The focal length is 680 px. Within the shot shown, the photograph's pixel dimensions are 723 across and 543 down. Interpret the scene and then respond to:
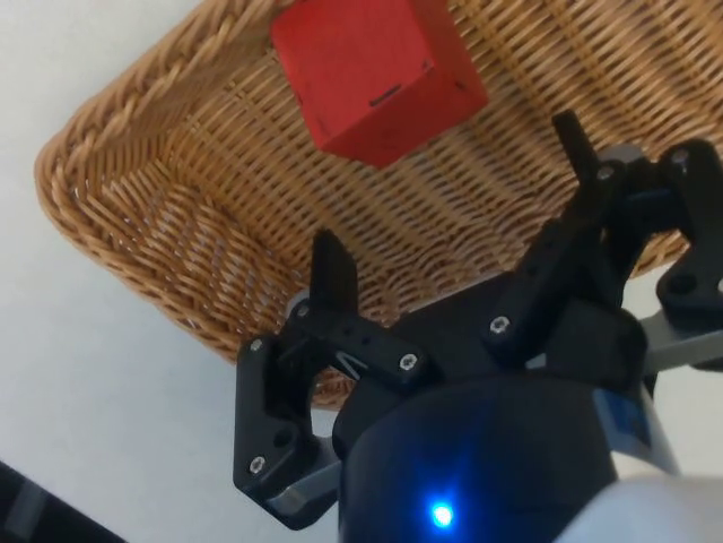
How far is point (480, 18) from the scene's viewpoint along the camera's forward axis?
0.282 m

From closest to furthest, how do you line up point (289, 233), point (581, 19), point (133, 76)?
point (133, 76)
point (581, 19)
point (289, 233)

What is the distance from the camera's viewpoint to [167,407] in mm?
486

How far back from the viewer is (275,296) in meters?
0.363

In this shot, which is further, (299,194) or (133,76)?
(299,194)

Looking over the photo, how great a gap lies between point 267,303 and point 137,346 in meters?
0.133

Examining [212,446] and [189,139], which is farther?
[212,446]

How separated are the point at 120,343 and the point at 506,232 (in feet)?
0.842

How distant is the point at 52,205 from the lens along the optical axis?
285mm

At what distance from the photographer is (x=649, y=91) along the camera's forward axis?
0.298 m

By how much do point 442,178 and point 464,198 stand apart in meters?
0.017

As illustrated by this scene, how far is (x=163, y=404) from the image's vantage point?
484 millimetres

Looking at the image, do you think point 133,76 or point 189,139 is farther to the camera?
point 189,139

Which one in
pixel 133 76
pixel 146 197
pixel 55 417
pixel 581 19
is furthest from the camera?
pixel 55 417

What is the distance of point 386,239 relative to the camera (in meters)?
0.359

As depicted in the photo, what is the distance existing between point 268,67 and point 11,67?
12.1 cm

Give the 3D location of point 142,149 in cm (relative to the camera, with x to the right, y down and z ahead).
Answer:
(-10.0, -6.1, 31.3)

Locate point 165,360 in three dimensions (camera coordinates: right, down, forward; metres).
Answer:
(-0.130, 0.050, 0.452)

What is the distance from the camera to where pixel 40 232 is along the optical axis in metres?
0.384

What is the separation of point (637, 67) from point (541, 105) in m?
0.041

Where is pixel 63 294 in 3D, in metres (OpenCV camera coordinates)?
(-0.180, 0.007, 0.416)

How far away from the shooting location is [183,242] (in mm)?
328

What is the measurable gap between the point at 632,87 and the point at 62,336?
35.9 cm
